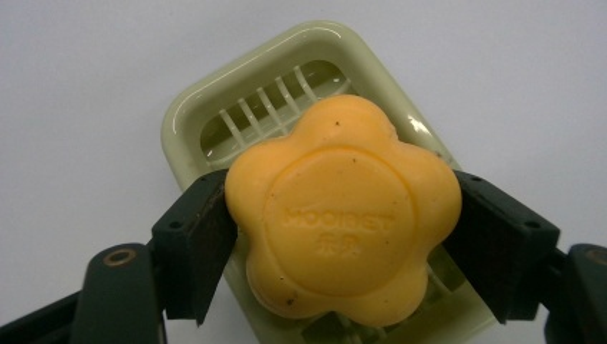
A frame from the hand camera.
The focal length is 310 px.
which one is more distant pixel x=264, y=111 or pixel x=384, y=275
Pixel x=264, y=111.

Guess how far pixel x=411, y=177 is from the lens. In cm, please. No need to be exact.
About 7 cm.

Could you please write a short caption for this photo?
Gripper holding a flower-shaped soap bar

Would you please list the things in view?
Soap bar, soap dish, gripper fingers, pale surface

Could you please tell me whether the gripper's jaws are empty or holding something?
Holding something

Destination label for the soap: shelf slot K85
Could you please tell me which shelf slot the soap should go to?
The soap should go to shelf slot K85.

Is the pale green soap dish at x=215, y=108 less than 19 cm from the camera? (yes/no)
Yes.

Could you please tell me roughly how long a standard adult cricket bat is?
Just under one metre

